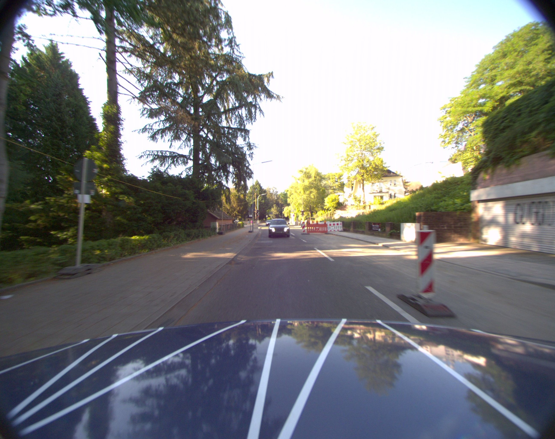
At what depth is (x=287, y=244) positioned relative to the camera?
40.8 feet

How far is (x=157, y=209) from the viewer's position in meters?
9.67

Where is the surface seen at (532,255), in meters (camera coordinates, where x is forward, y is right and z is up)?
(6.97, 9.09, -1.19)

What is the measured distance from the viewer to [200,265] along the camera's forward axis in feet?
22.4

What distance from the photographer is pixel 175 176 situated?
12.2m

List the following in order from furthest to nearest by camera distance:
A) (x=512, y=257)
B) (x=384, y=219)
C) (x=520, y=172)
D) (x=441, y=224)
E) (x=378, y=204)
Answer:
(x=378, y=204) > (x=384, y=219) > (x=441, y=224) > (x=520, y=172) > (x=512, y=257)

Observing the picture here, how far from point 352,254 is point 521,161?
7.39 m

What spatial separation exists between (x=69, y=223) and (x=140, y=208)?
9.07ft

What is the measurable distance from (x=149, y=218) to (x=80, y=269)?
4761 mm

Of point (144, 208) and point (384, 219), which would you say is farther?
point (384, 219)

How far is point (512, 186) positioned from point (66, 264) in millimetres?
15288

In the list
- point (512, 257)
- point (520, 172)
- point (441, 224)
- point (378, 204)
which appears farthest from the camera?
point (378, 204)

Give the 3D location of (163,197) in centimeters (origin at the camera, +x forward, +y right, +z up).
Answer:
(1049, -621, 131)

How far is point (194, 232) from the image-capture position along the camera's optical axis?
13.2 m

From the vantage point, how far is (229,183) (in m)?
21.2

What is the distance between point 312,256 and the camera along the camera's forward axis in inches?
332

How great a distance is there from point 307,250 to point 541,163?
9.25 meters

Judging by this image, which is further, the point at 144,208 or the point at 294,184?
the point at 294,184

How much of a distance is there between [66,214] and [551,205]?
1867cm

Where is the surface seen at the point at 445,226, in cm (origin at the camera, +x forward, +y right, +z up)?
(1028, 879, -26)

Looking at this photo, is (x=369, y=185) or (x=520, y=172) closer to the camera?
(x=520, y=172)

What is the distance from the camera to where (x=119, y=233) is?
30.3ft

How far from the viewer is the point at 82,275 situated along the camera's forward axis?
16.1 feet
